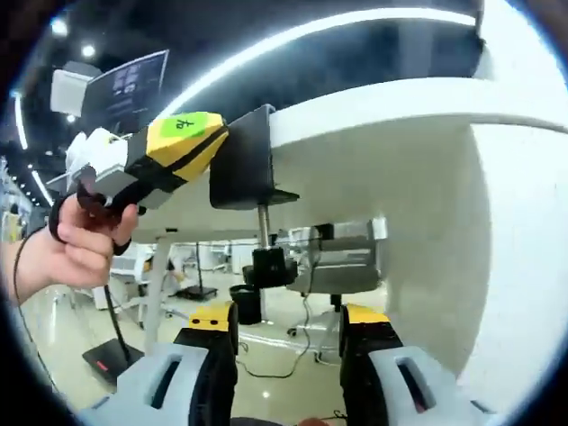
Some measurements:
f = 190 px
The camera's distance to the spot at column 301, row 131 comes out to 0.093 m.
From the camera's viewpoint, the closer of the spot at column 150, row 203 and the spot at column 378, row 254 is the spot at column 150, row 203.
Between the spot at column 157, row 312 and the spot at column 183, row 66, the one closer to the camera is the spot at column 157, row 312.
From the camera's viewpoint, the closer of the spot at column 228, row 103 and the spot at column 297, row 172 is the spot at column 297, row 172.
distance from the spot at column 297, row 172 to the spot at column 301, row 131 is roughly 0.048 m
